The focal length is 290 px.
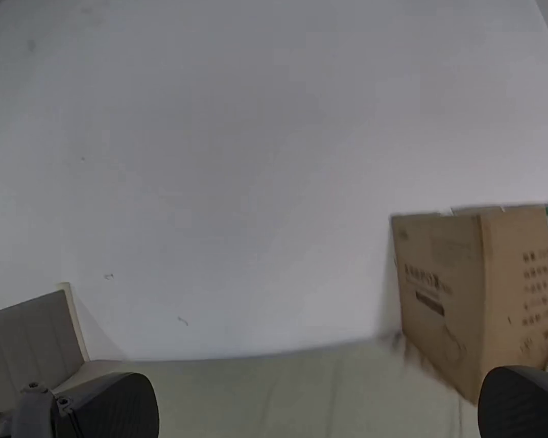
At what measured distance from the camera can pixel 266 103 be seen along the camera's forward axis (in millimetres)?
1144

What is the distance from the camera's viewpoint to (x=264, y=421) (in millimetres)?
661

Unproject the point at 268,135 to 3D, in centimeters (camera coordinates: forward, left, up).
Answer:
(114.4, 2.8, 33.6)

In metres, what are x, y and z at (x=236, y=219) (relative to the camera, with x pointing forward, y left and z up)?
(1.153, 0.151, -0.003)

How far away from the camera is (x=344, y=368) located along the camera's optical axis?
2.926 ft

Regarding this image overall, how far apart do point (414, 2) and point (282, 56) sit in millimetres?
769

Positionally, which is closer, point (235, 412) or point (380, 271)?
point (235, 412)

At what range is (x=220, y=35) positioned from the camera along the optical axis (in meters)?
1.16

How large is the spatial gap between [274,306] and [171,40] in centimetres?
128.9

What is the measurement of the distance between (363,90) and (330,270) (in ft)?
2.54

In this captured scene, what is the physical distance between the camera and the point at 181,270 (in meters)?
1.17

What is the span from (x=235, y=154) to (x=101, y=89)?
794mm

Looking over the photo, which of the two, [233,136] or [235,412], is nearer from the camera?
[235,412]

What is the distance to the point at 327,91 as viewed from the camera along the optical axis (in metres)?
1.13

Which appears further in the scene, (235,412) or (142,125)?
(142,125)

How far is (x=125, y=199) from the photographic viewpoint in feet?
3.88

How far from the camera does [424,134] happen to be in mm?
1102

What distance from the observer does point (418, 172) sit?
110.6cm

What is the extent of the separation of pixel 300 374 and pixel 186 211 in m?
0.76

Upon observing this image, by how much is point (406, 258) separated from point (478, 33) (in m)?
1.29

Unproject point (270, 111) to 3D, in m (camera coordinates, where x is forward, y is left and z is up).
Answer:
(1.143, 0.022, 0.439)
